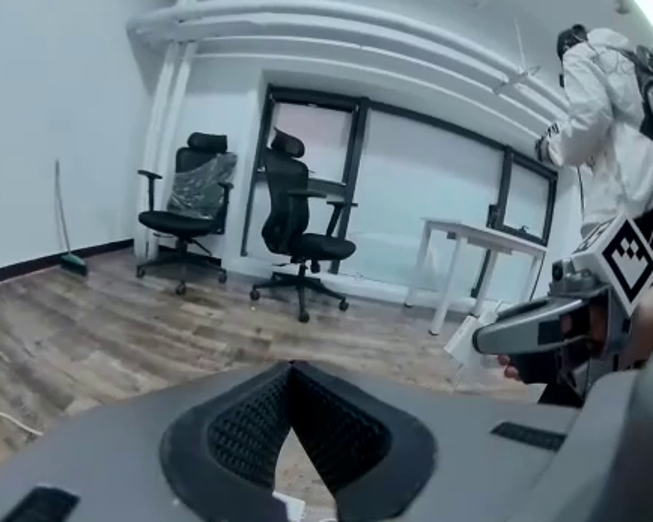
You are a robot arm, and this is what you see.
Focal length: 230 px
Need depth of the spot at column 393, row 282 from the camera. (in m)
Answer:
2.44
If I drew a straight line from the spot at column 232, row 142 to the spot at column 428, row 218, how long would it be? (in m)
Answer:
1.79
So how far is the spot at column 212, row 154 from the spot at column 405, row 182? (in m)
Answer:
1.87
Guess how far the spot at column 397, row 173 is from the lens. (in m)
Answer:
2.22
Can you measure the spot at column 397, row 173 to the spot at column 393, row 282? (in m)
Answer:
1.13
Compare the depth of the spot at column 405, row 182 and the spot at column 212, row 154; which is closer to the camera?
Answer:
spot at column 212, row 154
